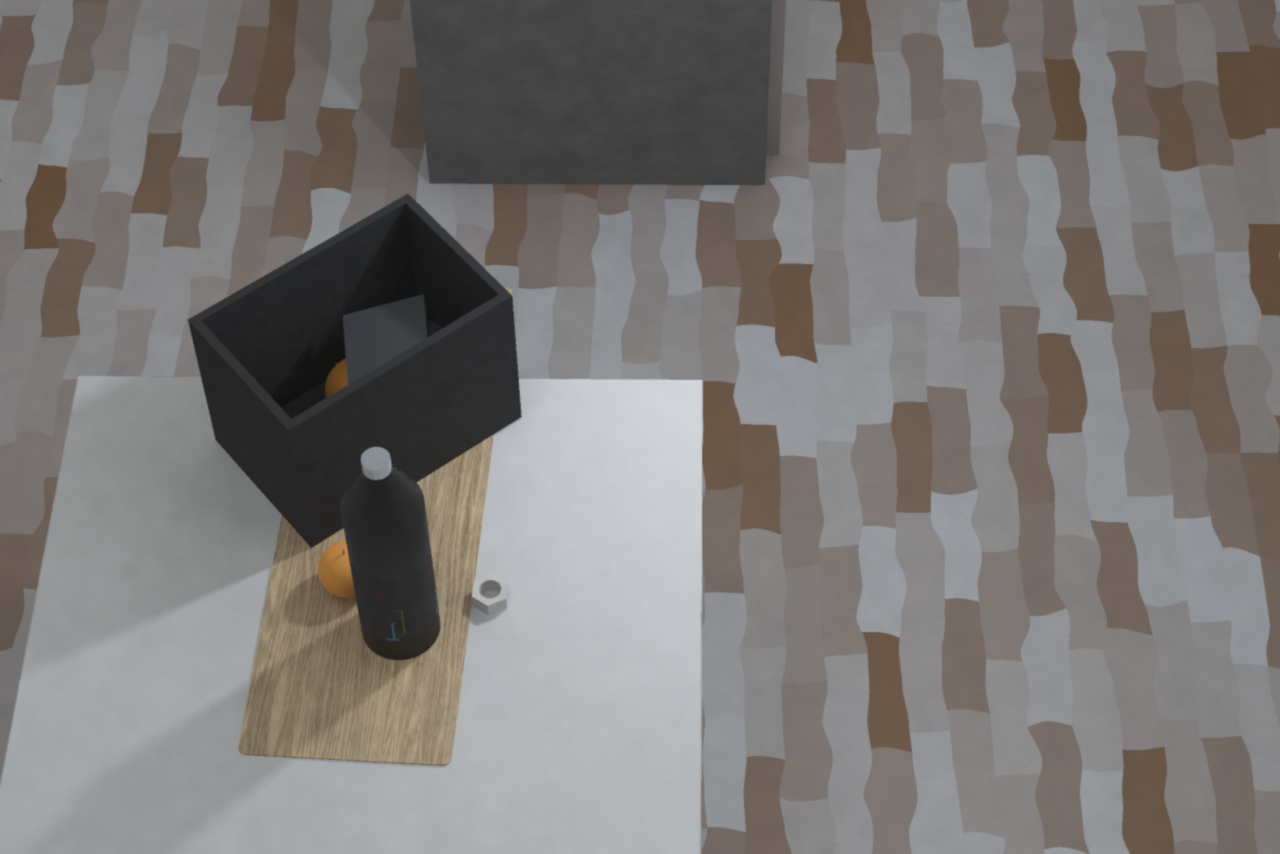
From the lens, the tile near <383, 334> is about 3.0 meters away.
Measured point to point, the nut near <488, 585> and the tile near <383, 334> are 0.3 meters apart.
distance from pixel <340, 489> to the bottle near <390, 559> is roughly 0.2 meters
The distance between the lens and the nut near <488, 585> is 2.9 meters.
The camera's distance to pixel <367, 555> comes out to 2.7 meters.
